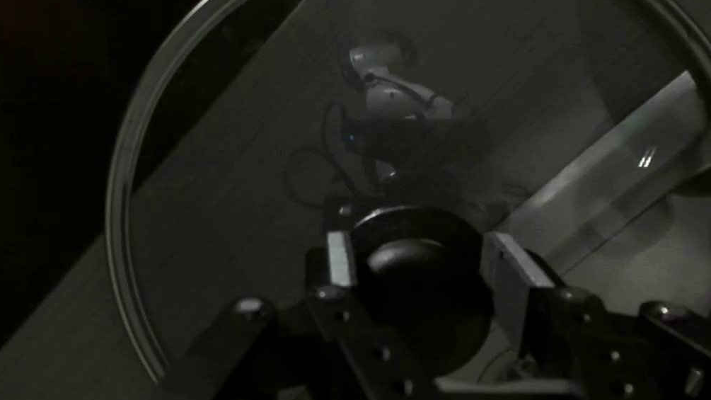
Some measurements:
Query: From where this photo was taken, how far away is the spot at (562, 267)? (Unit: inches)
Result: ~8.7 inches
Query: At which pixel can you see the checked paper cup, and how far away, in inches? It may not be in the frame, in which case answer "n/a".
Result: n/a
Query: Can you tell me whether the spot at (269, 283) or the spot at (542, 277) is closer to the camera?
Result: the spot at (542, 277)
